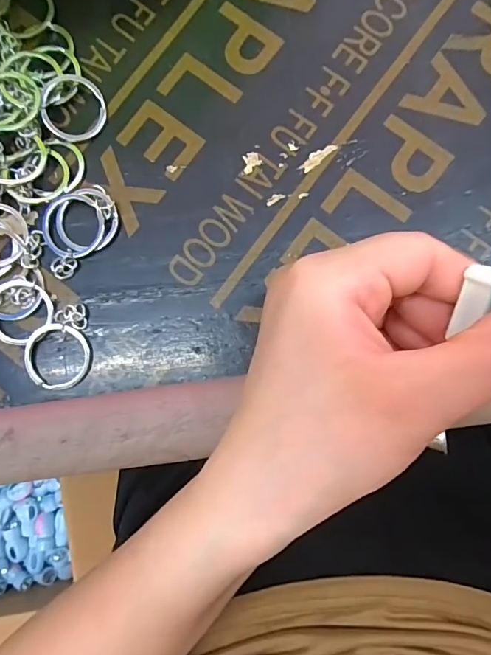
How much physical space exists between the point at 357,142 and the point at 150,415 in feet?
0.519

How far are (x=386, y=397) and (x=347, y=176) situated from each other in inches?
4.97

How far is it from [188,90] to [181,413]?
0.505ft

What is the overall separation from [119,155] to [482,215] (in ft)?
0.567

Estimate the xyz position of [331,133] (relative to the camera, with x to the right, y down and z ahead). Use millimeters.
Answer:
(41, -92, 211)

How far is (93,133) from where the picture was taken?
213mm

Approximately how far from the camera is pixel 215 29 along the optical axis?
0.712 ft

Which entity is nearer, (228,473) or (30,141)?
(228,473)

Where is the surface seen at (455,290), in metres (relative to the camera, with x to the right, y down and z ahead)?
(0.071, -0.012, 0.149)

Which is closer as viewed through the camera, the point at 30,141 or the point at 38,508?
the point at 30,141

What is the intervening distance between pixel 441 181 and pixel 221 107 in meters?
0.110

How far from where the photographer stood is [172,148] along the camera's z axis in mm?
211

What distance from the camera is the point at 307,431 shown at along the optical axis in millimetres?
126

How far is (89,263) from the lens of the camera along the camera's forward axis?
207mm

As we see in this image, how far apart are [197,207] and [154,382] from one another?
0.276 ft

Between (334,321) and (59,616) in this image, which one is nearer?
(334,321)

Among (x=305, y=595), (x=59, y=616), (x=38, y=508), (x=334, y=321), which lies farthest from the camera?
(x=38, y=508)

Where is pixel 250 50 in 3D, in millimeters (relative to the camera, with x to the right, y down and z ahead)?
(2, -134, 216)

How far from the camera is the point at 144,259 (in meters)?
0.207

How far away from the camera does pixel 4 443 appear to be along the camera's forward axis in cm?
18.8

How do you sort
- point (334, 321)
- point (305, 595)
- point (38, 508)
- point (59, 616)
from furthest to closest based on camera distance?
1. point (38, 508)
2. point (305, 595)
3. point (59, 616)
4. point (334, 321)

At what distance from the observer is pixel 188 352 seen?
0.202m

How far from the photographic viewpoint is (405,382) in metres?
0.121
